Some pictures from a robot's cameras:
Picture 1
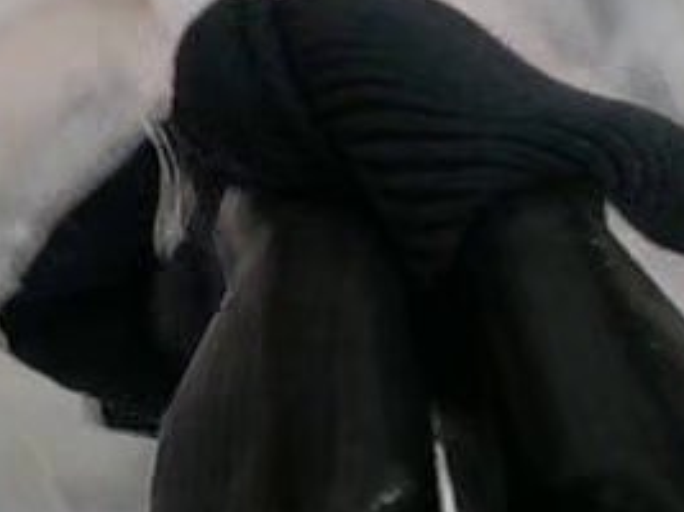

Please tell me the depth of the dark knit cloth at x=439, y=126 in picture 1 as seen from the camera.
74 millimetres from the camera.
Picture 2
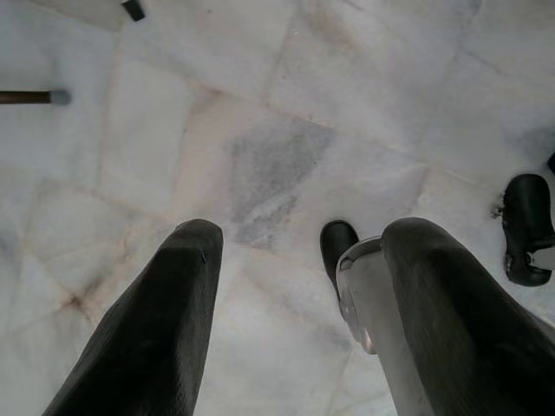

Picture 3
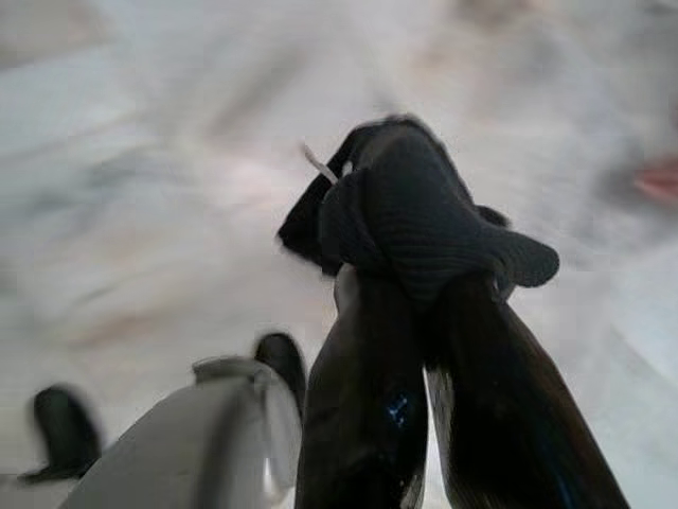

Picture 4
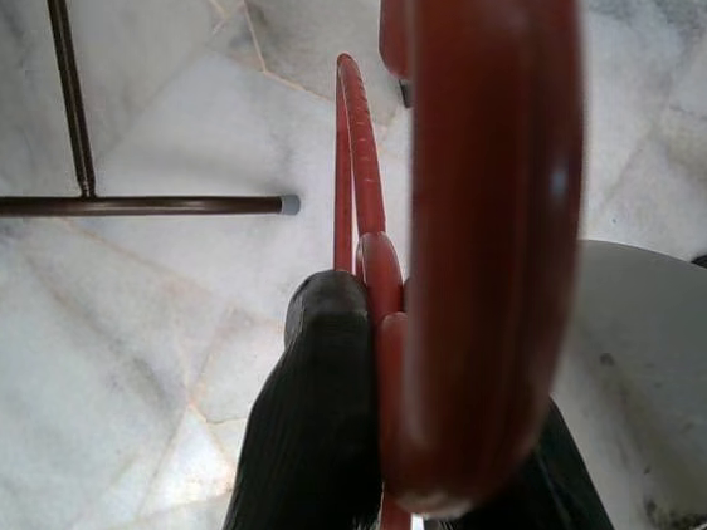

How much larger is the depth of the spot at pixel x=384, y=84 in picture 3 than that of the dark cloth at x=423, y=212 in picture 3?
The spot at pixel x=384, y=84 in picture 3 is 627 millimetres farther back.
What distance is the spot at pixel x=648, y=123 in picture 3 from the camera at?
769 millimetres.
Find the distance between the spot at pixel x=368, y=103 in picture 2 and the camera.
About 605 millimetres from the camera.
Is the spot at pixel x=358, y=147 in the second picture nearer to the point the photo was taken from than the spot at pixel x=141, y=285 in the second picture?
No.
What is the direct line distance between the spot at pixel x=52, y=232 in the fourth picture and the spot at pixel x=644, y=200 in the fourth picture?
It comes to 759 millimetres.
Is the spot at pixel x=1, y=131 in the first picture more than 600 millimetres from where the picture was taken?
Yes.
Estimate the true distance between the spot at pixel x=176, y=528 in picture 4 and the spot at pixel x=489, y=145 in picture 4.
Approximately 795 millimetres.
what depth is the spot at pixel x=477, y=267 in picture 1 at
Maybe 70 millimetres.
